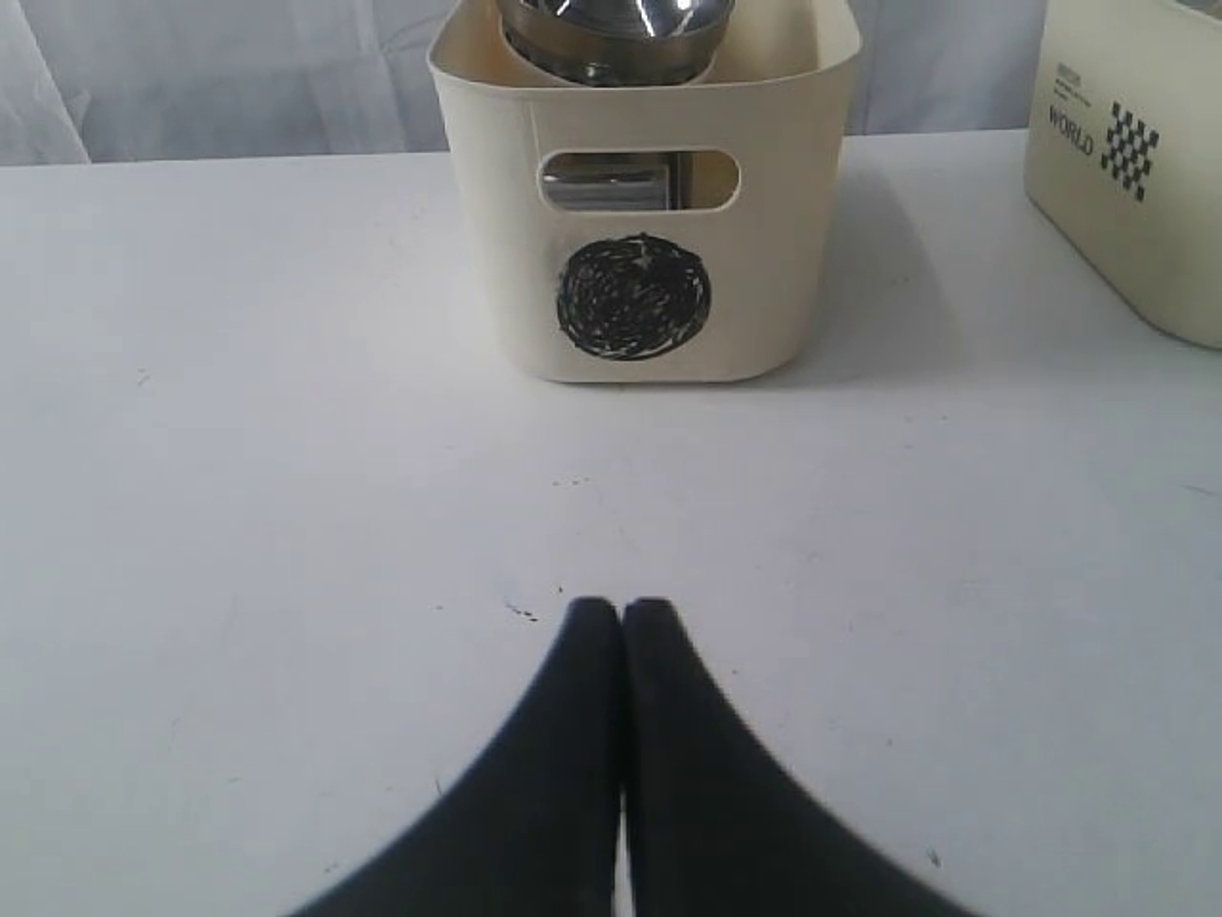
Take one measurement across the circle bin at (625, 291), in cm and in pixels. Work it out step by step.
Real size ≈ 15.7 cm
Opposite edges: (461, 191), (833, 191)
Apparent size = 833 - 461 = 372 px
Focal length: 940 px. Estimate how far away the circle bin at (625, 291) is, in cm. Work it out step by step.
Depth = focal length × real size / apparent size = 940 × 15.7 / 372 = 39.7 cm
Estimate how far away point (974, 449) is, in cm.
39.5
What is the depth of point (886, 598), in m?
0.33
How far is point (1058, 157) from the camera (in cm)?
53.2
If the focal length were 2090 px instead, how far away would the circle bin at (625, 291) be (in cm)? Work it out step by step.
Depth = focal length × real size / apparent size = 2090 × 15.7 / 372 = 88.2 cm
